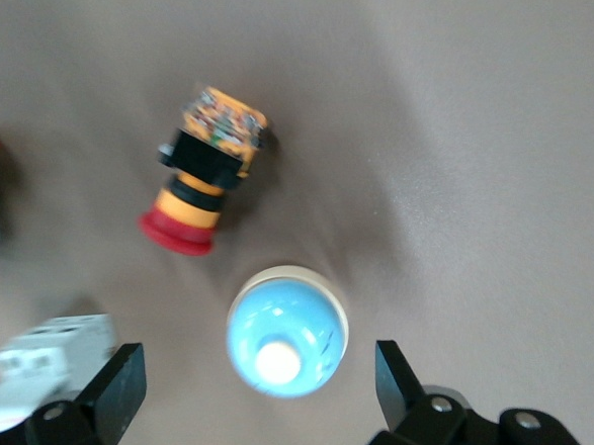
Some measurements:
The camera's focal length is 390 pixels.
| sideways alignment to the bell at x=287, y=333 | 1.2 centimetres to the right. |
| the bell at x=287, y=333 forward separation from the gripper tips along the approach axis | 1.5 centimetres. |
